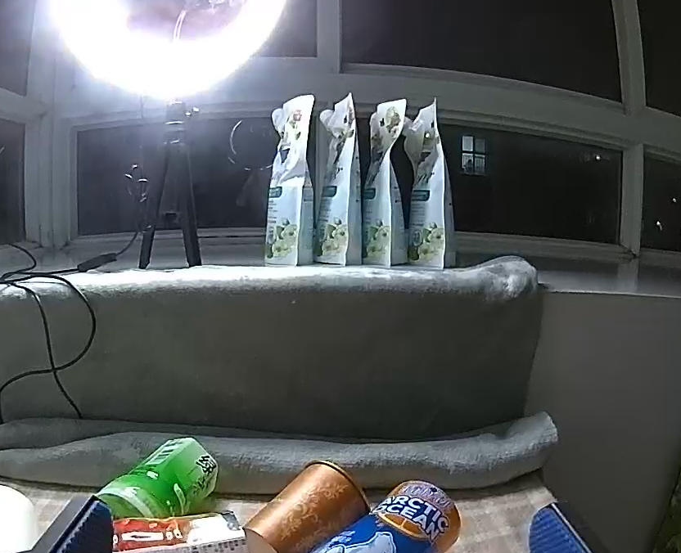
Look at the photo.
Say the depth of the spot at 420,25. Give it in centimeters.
About 123.0 cm
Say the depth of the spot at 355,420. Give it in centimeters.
About 50.2 cm
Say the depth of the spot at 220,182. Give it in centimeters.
About 127.3 cm
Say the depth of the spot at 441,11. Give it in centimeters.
About 123.1 cm
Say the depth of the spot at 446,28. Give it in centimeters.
About 123.9 cm
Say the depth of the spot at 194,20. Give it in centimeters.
About 55.7 cm
